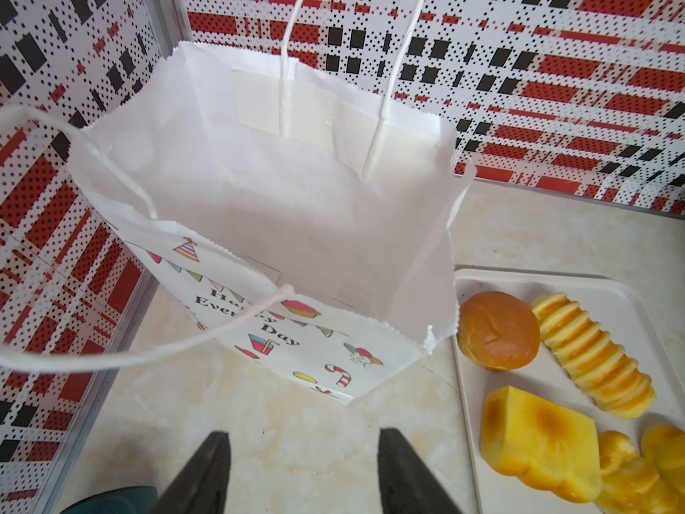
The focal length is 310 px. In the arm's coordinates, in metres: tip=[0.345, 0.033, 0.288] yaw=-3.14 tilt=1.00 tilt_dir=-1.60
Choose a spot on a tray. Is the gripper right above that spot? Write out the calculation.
Tray: pixel (518, 509)
Where the gripper would land: (290, 459)
Offset right in the picture ≈ 0.237 m
Offset up in the picture ≈ -0.043 m
Picture right, in the arm's axes = (cos(yaw), sin(yaw)) = (cos(-3.14), sin(-3.14)) = (-1.000, -0.002)
Picture up, in the arm's axes = (-sin(yaw), cos(yaw)) = (0.002, -1.000)
Move = offset right · picture right + offset up · picture up = 0.237 · (-1.000, -0.002) + (-0.043) · (0.002, -1.000) = (-0.237, 0.043) m
Goal = tip + move = (0.345, 0.033) + (-0.237, 0.043) = (0.108, 0.076) m
Length of the move = √((-0.237)² + 0.043²) = 0.241 m
Lined up (within 0.02 m)? 0.241 ≥ 0.02, so no
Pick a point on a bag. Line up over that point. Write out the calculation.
Bag: pixel (298, 167)
Where the gripper would land: (290, 459)
Offset right in the picture ≈ 0.001 m
Offset up in the picture ≈ 0.207 m
Picture right, in the arm's axes = (cos(yaw), sin(yaw)) = (cos(-3.14), sin(-3.14)) = (-1.000, -0.002)
Picture up, in the arm's axes = (-sin(yaw), cos(yaw)) = (0.002, -1.000)
Move = offset right · picture right + offset up · picture up = 0.001 · (-1.000, -0.002) + 0.207 · (0.002, -1.000) = (-0.001, -0.207) m
Goal = tip + move = (0.345, 0.033) + (-0.001, -0.207) = (0.344, -0.174) m
Length of the move = √((-0.001)² + (-0.207)²) = 0.207 m
Lined up already (within 0.02 m)? 0.207 ≥ 0.02, so no
